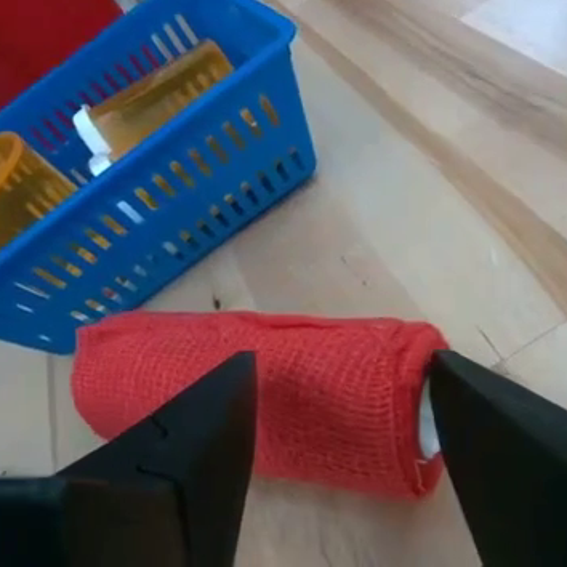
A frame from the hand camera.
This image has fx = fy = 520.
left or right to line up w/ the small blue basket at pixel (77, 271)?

left

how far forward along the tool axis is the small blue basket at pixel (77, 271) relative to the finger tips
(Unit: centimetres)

~7.0 centimetres

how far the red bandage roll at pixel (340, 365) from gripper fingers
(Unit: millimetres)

~3 millimetres

